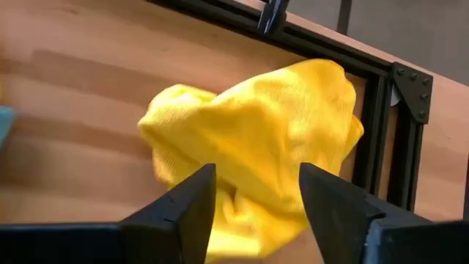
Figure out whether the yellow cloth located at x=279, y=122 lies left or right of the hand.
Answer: Right.
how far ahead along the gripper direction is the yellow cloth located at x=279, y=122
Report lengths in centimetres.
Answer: 11.3 centimetres.
